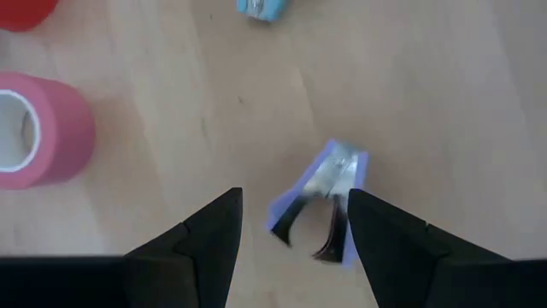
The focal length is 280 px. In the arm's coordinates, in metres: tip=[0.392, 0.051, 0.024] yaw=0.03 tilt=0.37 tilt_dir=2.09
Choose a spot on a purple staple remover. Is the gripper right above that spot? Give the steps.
Purple staple remover: pixel (335, 174)
Spot straight below the gripper: (302, 192)
Offset right in the picture ≈ 0.015 m
Offset up in the picture ≈ 0.009 m
Picture right, in the arm's axes = (cos(yaw), sin(yaw)) = (cos(0.03), sin(0.03)) = (1.000, 0.030)
Picture up, in the arm's axes = (-sin(yaw), cos(yaw)) = (-0.030, 1.000)
Move = offset right * picture right + offset up * picture up = 0.015 * (1.000, 0.030) + 0.009 * (-0.030, 1.000) = (0.015, 0.009) m
Target = tip + move = (0.392, 0.051) + (0.015, 0.009) = (0.407, 0.060) m
Length of the move = sqrt(0.015^2 + 0.009^2) = 0.017 m
Lined up (within 0.02 m)? 0.017 < 0.02, so yes
